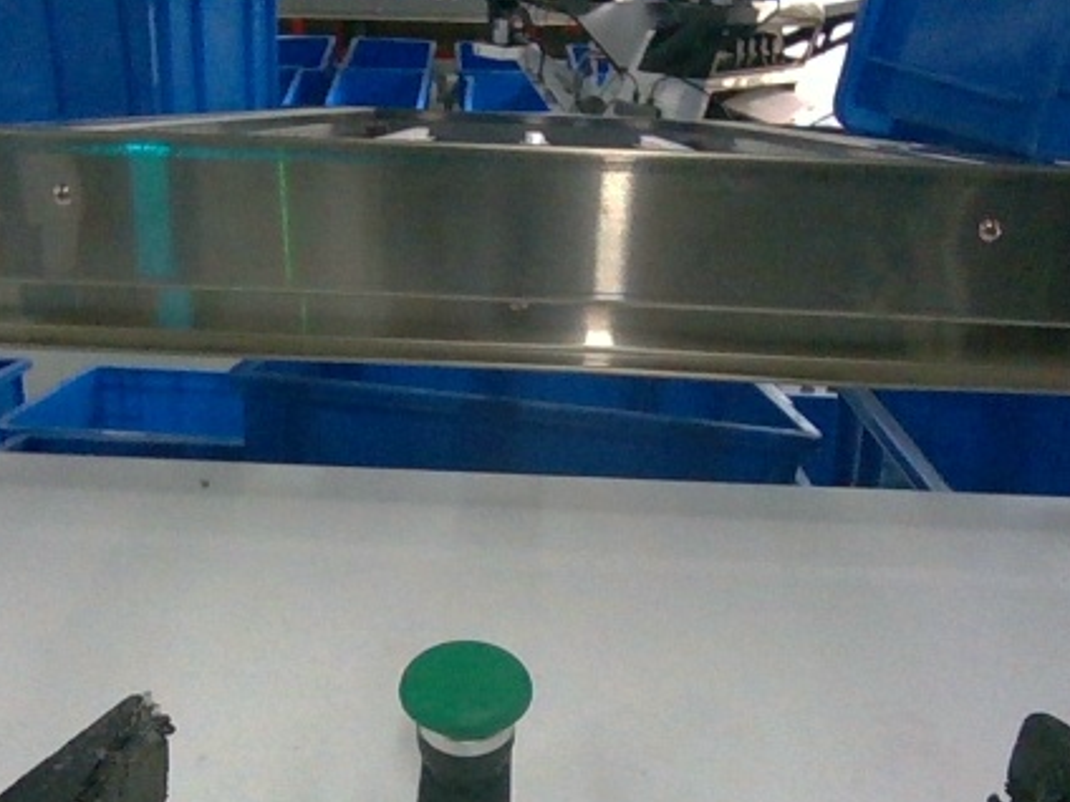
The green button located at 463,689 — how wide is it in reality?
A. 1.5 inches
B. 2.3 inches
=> A
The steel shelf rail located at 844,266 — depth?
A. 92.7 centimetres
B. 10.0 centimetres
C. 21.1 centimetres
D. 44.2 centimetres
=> D
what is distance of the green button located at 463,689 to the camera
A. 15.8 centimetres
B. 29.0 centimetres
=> B
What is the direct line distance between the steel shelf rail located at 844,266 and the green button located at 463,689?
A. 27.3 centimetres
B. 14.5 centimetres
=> A
